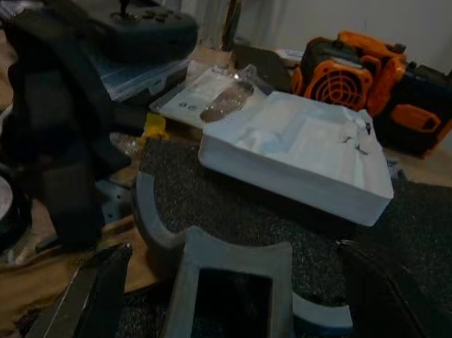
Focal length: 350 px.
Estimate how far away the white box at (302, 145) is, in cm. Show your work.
Real span ≈ 10.2 cm
Endpoints: (225, 117), (389, 177)
Span in pixels = √((389 − 225)² + (177 − 117)²) = 175 px
Depth = focal length × real span / span in pixels = 350 × 10.2 / 175 = 20.4 cm
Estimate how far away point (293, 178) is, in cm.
18.7
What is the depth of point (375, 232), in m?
0.192
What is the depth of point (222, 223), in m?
0.174
